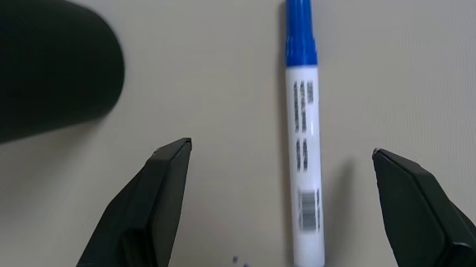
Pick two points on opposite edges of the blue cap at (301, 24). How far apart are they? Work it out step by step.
True size: about 1.1 cm
Opposite edges: (286, 26), (312, 24)
Size in pixels = sqrt((312 - 286)^2 + (26 - 24)^2) = 26 px
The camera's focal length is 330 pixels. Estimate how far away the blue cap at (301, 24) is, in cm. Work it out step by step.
Distance from the camera = focal length * true size / size in pixels = 330 * 1.1 / 26 = 14.0 cm
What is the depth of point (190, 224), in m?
0.178
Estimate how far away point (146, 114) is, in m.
0.173
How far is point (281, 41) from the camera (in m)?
0.148
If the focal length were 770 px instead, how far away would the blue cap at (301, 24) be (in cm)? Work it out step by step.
Distance from the camera = focal length * true size / size in pixels = 770 * 1.1 / 26 = 32.6 cm
